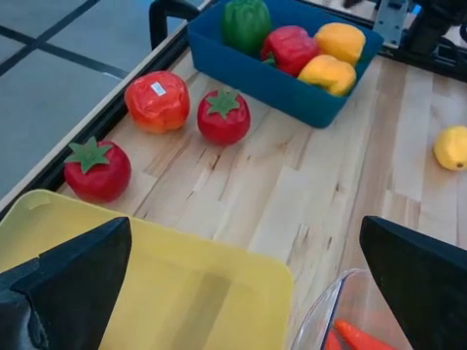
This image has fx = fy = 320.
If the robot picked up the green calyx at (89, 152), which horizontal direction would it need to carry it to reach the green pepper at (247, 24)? right
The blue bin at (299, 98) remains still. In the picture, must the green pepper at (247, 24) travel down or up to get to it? down
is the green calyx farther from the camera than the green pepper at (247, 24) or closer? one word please closer
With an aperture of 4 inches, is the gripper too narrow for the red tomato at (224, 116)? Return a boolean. false
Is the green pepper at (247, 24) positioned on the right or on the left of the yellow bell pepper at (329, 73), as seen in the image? left
